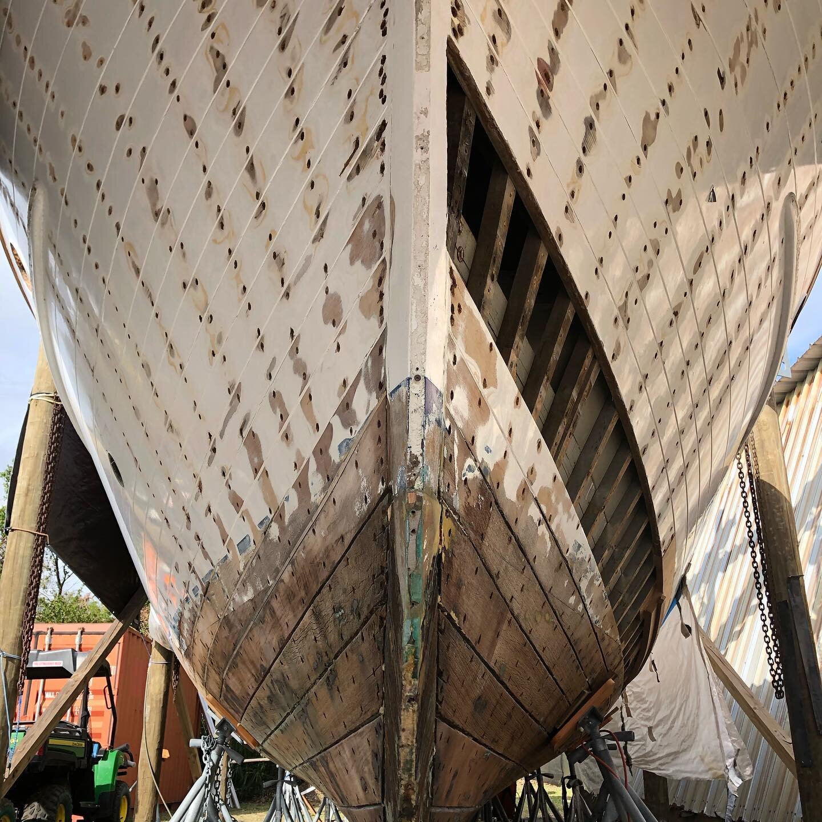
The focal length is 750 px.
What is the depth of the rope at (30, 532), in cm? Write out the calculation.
Endpoints: (6, 529), (47, 536)
Physical size ≈ 23.6 cm
Apparent size = √((47 − 6)² + (536 − 529)²) = 42 px
Distance from the camera = focal length × physical size ÷ apparent size = 750 × 23.6 ÷ 42 = 421.4 cm
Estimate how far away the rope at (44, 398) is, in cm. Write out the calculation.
Endpoints: (29, 398), (59, 398)
Physical size ≈ 18.4 cm
Apparent size = 59 − 29 = 30 px
Distance from the camera = focal length × physical size ÷ apparent size = 750 × 18.4 ÷ 30 = 460.0 cm
